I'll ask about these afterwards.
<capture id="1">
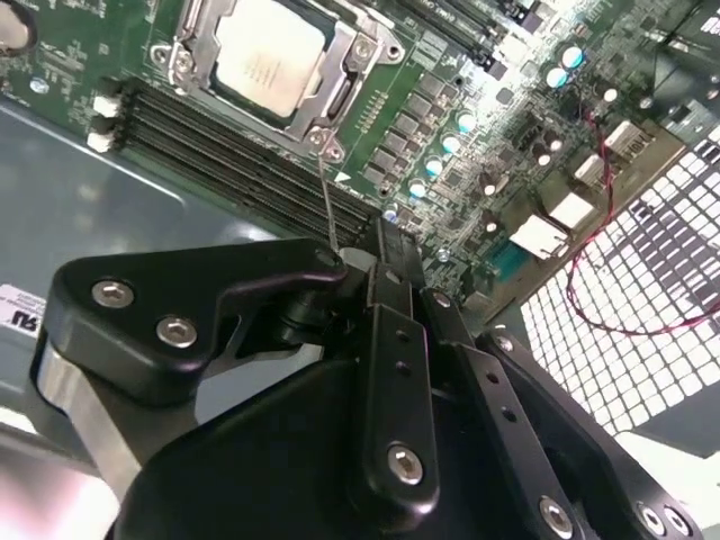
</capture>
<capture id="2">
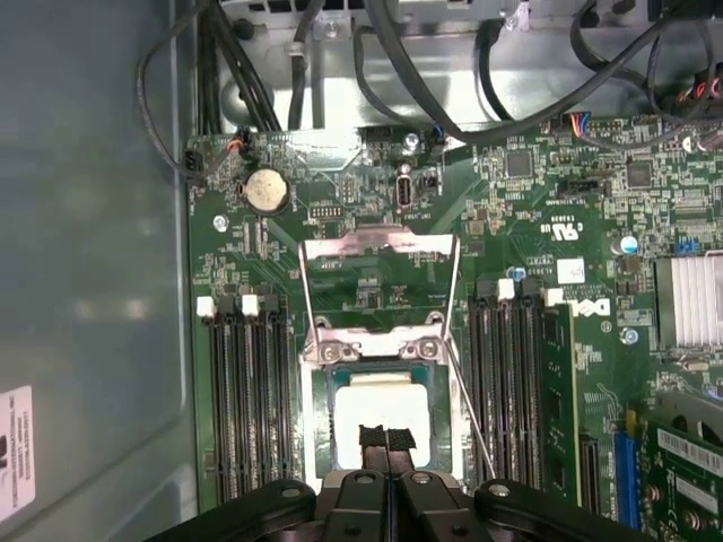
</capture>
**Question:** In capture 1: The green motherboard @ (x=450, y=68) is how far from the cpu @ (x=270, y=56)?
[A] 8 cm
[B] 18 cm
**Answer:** A

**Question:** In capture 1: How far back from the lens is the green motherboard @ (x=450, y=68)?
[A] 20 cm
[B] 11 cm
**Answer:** A

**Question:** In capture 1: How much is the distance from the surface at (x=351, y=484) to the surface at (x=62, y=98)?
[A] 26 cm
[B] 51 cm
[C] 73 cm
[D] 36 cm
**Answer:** A

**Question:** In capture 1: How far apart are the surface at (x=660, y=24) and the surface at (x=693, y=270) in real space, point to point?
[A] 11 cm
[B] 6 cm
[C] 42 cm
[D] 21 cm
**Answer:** A

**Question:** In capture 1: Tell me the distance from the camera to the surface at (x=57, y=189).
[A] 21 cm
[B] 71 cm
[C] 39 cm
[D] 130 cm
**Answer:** A

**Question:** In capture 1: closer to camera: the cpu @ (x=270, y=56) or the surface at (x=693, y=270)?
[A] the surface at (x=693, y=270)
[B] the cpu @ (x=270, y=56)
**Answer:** A

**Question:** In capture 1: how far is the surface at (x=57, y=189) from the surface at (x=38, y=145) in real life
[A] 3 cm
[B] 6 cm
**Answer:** A

